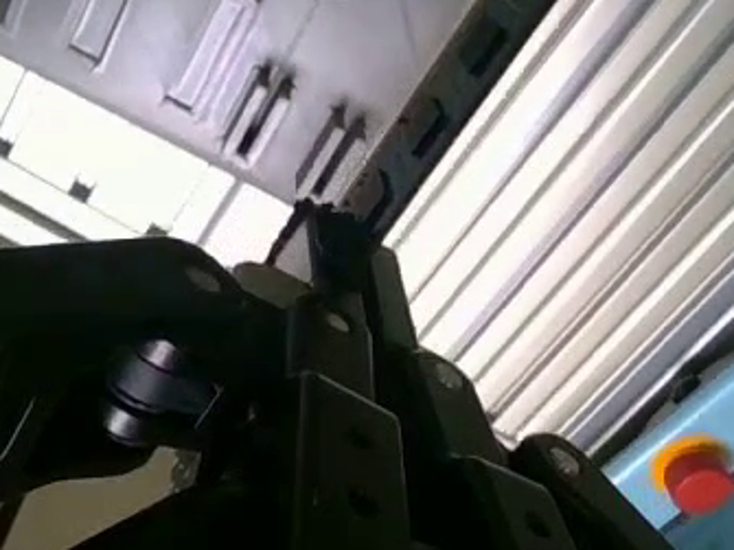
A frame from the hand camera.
[request] How wide do my fingers need to spread to hold the red button at (700, 483)? Roughly is fine. Don't use digits.
[reply] One inch
[request] distance from camera to the red button at (700, 483)? Roughly is fine. Don't use digits.
[reply] Sixteen inches
